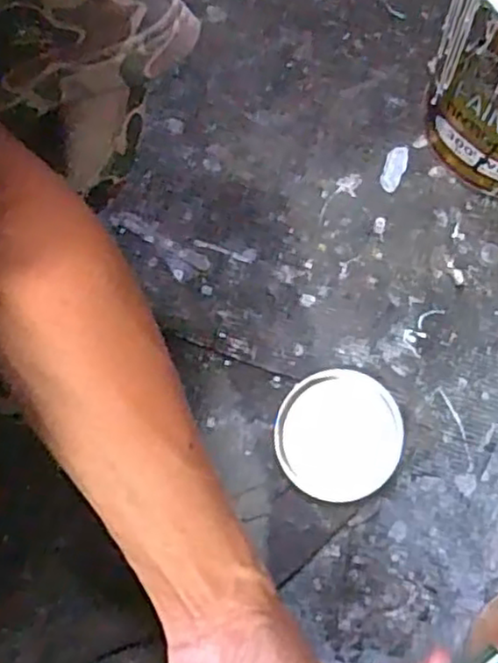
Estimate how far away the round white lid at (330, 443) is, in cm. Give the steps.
Opposite edges: (338, 368), (338, 503)
Real size: about 10.1 cm
Apparent size = 503 - 368 = 135 px
Focal length: about 680 px
Depth = focal length * real size / apparent size = 680 * 10.1 / 135 = 50.9 cm
